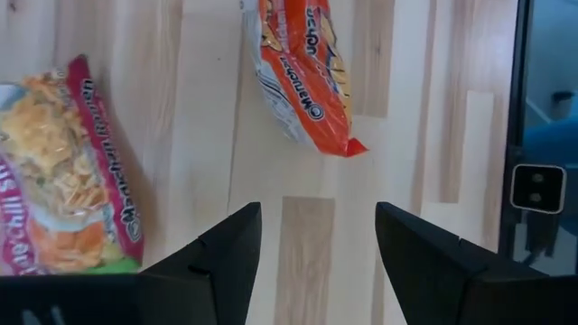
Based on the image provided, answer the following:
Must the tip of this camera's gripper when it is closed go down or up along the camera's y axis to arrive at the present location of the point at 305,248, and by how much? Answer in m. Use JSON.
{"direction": "down", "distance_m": 0.051}

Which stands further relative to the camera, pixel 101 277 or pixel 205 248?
pixel 205 248

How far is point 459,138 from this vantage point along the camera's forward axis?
28.5 cm

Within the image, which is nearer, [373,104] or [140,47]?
[140,47]

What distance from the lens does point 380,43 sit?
0.852ft

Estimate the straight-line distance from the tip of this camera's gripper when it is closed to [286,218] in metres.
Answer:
0.13

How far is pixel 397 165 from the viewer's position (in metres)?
0.27

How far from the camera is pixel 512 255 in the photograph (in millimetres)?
301

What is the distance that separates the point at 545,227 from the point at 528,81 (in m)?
0.15

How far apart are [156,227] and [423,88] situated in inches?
10.19

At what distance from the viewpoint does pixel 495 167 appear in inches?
11.69

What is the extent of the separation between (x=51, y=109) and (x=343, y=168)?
20.3 centimetres

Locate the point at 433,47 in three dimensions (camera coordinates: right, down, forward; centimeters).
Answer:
(13.4, -11.2, 27.5)

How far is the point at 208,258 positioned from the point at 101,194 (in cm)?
13.9

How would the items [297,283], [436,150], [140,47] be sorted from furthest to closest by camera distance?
[436,150]
[297,283]
[140,47]

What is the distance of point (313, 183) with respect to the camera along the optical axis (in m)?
0.25

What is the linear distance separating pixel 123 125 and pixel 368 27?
215 millimetres

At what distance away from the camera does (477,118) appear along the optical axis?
0.952ft

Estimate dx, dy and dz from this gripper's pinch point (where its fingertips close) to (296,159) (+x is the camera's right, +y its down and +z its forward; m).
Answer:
(-0.006, -0.024, 0.132)

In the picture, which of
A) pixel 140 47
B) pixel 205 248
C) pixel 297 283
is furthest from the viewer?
pixel 297 283

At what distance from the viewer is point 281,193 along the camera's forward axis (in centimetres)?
23.9

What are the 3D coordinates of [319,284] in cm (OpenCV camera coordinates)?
(2.3, 10.2, 25.0)

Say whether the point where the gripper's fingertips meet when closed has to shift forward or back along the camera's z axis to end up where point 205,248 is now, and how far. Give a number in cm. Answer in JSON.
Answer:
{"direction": "back", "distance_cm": 4.0}

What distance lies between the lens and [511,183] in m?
0.29

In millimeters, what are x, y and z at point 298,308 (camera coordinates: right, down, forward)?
(5, 121, 246)

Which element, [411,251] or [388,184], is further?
[388,184]
